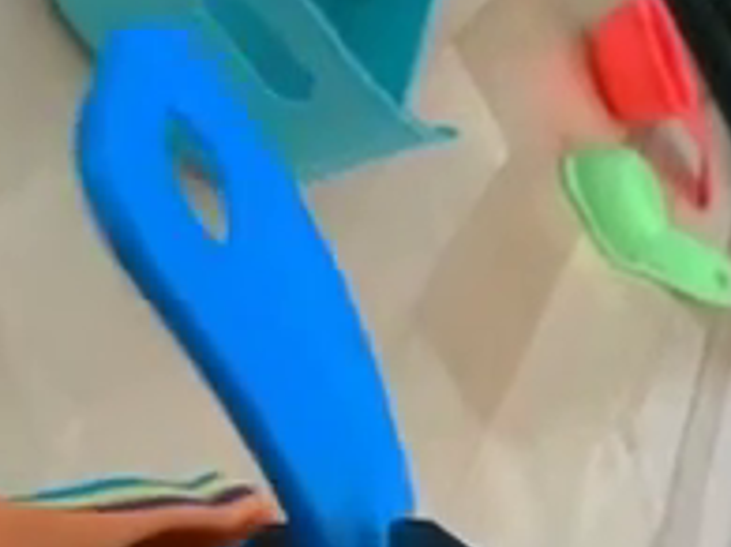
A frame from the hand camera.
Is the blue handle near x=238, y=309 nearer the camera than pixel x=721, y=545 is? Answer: Yes.
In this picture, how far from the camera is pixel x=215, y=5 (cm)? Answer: 26 cm.
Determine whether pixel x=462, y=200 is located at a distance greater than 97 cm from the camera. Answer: No.
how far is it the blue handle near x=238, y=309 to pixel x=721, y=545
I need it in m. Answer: 0.45 m.
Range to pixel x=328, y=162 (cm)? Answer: 29 cm.
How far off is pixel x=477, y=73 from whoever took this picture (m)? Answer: 0.48 m.
